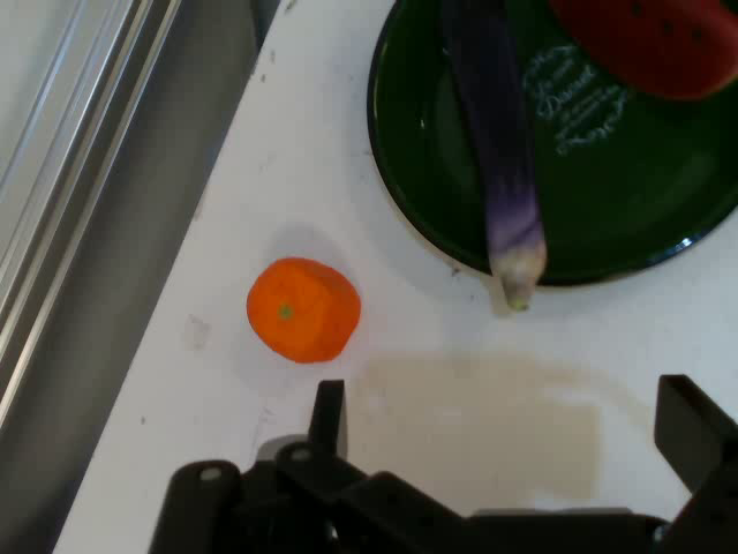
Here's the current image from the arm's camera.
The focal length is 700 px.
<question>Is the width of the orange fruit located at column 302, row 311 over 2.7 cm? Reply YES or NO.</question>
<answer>YES</answer>
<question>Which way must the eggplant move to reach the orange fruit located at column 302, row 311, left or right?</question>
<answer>left</answer>
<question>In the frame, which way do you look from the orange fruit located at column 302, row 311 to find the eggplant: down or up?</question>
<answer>up</answer>
